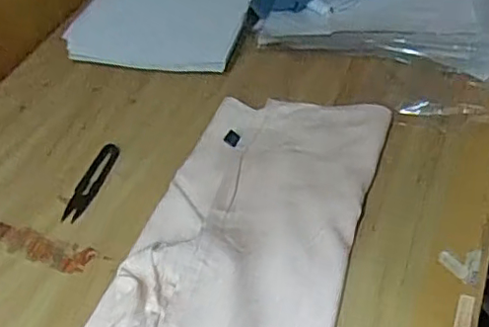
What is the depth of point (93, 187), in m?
0.574
